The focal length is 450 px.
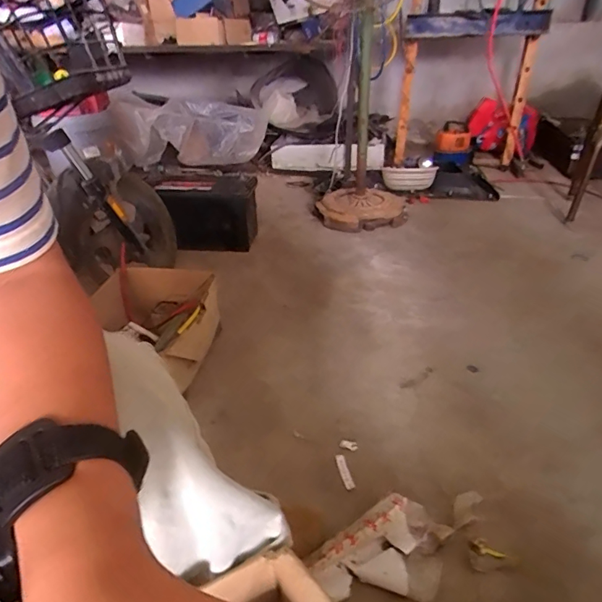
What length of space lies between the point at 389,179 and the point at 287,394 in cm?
126.2

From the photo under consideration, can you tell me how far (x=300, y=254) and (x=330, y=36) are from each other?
46.16 inches

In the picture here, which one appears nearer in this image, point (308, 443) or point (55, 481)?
point (55, 481)

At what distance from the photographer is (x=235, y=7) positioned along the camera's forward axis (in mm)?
2289

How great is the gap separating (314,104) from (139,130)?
1.05m

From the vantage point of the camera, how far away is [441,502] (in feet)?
2.36

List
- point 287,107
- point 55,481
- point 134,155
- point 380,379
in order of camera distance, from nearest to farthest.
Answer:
point 55,481 < point 380,379 < point 134,155 < point 287,107

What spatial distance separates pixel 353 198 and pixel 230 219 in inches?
20.90

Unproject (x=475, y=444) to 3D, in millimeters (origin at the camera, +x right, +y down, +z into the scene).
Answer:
(320, 263, 820)

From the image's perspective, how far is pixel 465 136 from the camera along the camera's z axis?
1.96 meters

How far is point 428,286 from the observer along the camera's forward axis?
1304mm

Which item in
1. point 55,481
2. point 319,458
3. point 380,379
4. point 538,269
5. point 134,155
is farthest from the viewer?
point 134,155

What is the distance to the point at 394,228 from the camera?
5.533 feet

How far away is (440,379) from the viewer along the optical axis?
3.196ft

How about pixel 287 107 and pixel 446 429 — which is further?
pixel 287 107

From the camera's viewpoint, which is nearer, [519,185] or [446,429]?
[446,429]

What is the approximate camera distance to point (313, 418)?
87.7 centimetres

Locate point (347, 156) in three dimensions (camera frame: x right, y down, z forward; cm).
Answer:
(22.5, -69.7, 214.9)

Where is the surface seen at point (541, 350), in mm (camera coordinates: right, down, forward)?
(563, 116, 1044)

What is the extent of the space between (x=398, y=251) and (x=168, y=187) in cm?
78.6

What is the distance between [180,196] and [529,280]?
1147mm

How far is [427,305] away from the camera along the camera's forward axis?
1.22 m

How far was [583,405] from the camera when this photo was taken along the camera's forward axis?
910 mm
